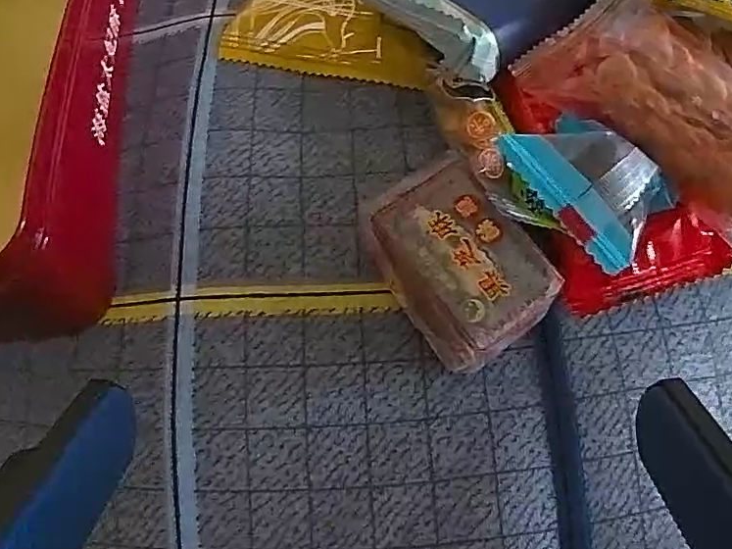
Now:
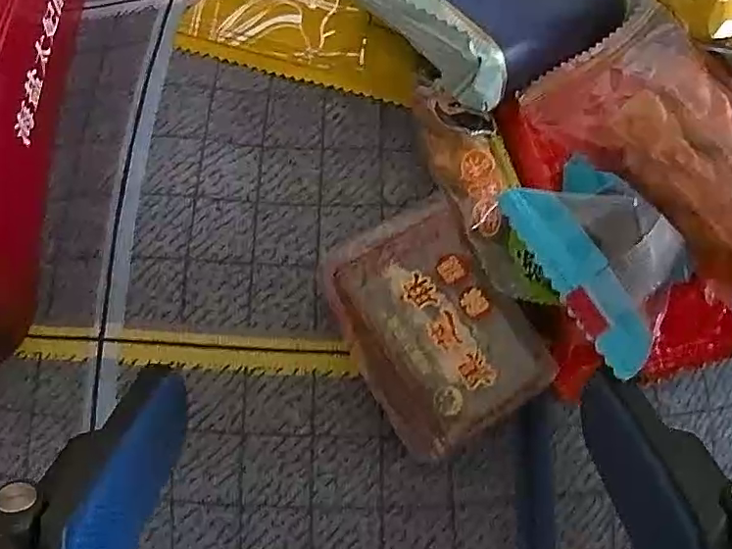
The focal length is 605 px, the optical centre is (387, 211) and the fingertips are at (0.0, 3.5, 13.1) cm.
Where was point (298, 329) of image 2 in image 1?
[345, 276]
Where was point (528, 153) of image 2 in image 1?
[523, 113]
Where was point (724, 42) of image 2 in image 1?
[680, 3]
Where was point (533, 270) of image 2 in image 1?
[535, 204]
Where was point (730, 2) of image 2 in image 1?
out of view
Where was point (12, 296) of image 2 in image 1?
[98, 272]
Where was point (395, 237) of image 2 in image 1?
[417, 187]
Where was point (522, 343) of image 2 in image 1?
[531, 262]
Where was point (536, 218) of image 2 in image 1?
[529, 156]
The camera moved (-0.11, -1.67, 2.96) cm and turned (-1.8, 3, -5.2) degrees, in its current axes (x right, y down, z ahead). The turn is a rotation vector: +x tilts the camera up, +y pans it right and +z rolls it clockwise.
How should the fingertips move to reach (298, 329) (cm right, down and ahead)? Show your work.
Match in image 1: (345, 276)
Lens distortion: small
Corrected for the turn = (345, 276) rotated by (1.8, -3, 5.2) degrees = (308, 252)
Shift in y = 252 - 329 = -77 px
Pixels from centre = 252 - 211 = 41 px
Depth = (focal length × move down - pixels from centre × move ahead) / shift = (605 × (-1.67) - 41 × 2.96) / (-77) = (-1010.35 - 121.36) / (-77) = -1131.71 / (-77) = 14.7 cm
Right of the camera = (x - centre x) × depth / focal length = (298 - 387) × 14.7 / 605 = -2.2 cm
Down from the camera = (y - centre y) × depth / focal length = (329 - 211) × 14.7 / 605 = 2.9 cm
Offset = (right, down, depth) - fingertips = (-2.2, 2.9, 14.7) - (0.0, 3.5, 13.1) = (-2.2, -0.6, 1.6) cm
Between the fingers? no
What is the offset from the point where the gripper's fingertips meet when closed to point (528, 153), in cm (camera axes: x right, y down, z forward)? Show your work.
Match in image 1: (523, 113)
Lens distortion: small
Corrected for the turn = (523, 113) rotated by (1.8, -3, 5.2) degrees = (500, 106)
Shift in y = 106 - 153 = -47 px
Pixels from centre = 106 - 211 = -105 px
Depth = (focal length × move down - pixels from centre × move ahead) / shift = (605 × (-1.67) - (-105) × 2.96) / (-47) = (-1010.35 - (-310.8)) / (-47) = -699.55 / (-47) = 14.9 cm
Right of the camera = (x - centre x) × depth / focal length = (528 - 387) × 14.9 / 605 = 3.5 cm
Down from the camera = (y - centre y) × depth / focal length = (153 - 211) × 14.9 / 605 = -1.4 cm
Offset = (right, down, depth) - fingertips = (3.5, -1.4, 14.9) - (0.0, 3.5, 13.1) = (3.5, -4.9, 1.8) cm
Between the fingers? no
